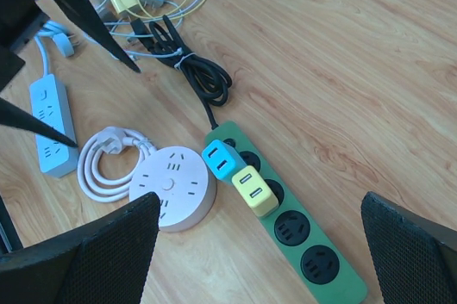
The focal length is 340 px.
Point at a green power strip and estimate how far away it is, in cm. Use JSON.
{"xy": [339, 294], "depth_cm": 30.5}
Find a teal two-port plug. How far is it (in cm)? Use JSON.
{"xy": [222, 158], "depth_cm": 33.2}
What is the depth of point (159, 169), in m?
0.401
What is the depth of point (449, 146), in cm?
36.9
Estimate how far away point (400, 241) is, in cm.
11.1
